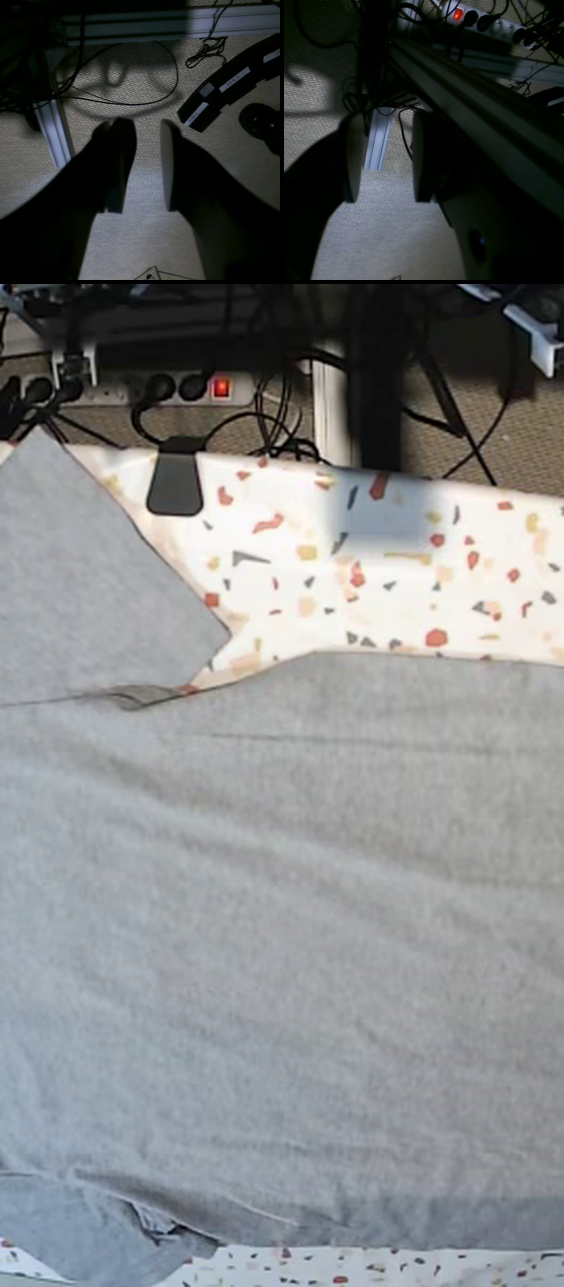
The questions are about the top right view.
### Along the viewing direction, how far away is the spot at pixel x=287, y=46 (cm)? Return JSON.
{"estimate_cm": 46.7}

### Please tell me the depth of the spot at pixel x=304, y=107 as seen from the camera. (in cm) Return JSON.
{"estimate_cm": 55.2}

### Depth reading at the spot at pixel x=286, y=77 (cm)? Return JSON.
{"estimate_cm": 50.1}

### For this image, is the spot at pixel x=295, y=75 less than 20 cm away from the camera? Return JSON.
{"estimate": false}

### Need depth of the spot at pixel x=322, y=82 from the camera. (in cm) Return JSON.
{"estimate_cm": 53.6}

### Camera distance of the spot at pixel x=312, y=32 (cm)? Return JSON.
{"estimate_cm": 47.8}

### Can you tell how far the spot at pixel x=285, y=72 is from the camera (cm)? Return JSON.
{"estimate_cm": 49.4}

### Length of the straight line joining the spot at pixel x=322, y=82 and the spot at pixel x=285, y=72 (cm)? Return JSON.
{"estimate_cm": 9.3}

